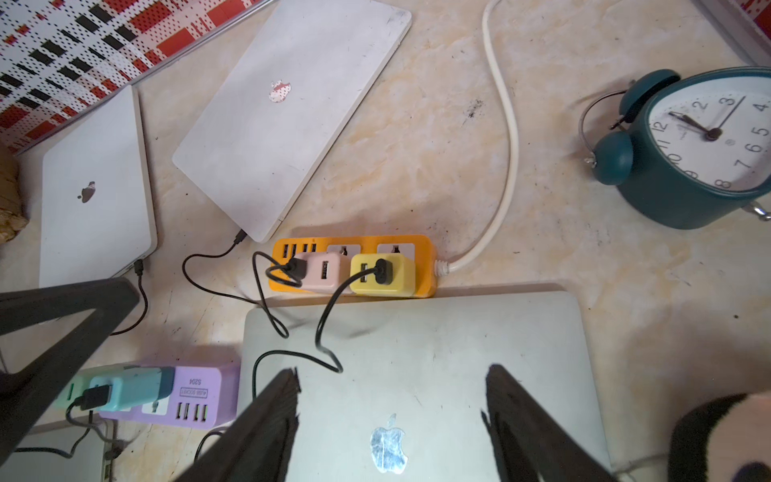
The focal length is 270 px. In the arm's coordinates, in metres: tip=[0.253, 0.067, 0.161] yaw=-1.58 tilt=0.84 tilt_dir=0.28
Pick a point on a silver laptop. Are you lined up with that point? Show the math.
Silver laptop: at (417, 333)
Going straight down, the gripper lands at: (440, 360)
Error right in the picture ≈ -0.017 m
Error up in the picture ≈ 0.019 m
Picture right, in the arm's axes = (cos(yaw), sin(yaw)) = (cos(-1.58), sin(-1.58)) = (-0.009, -1.000)
Picture up, in the arm's axes = (-sin(yaw), cos(yaw)) = (1.000, -0.009)
Move = error right × picture right + error up × picture up = -0.017 × (-0.009, -1.000) + 0.019 × (1.000, -0.009) = (0.019, 0.017) m
New position = tip + move = (0.253, 0.067) + (0.019, 0.017) = (0.272, 0.084) m
Distance to move = √(0.019² + 0.017²) = 0.025 m
Lined up (within 0.02 m)? 0.025 ≥ 0.02, so no
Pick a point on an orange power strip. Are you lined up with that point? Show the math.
Orange power strip: at (426, 258)
Going straight down, the gripper lands at: (440, 360)
Error right in the picture ≈ -0.005 m
Error up in the picture ≈ 0.074 m
Picture right, in the arm's axes = (cos(yaw), sin(yaw)) = (cos(-1.58), sin(-1.58)) = (-0.009, -1.000)
Picture up, in the arm's axes = (-sin(yaw), cos(yaw)) = (1.000, -0.009)
Move = error right × picture right + error up × picture up = -0.005 × (-0.009, -1.000) + 0.074 × (1.000, -0.009) = (0.074, 0.004) m
New position = tip + move = (0.253, 0.067) + (0.074, 0.004) = (0.327, 0.071) m
Distance to move = √(0.074² + 0.004²) = 0.074 m
Lined up (within 0.02 m)? 0.074 ≥ 0.02, so no
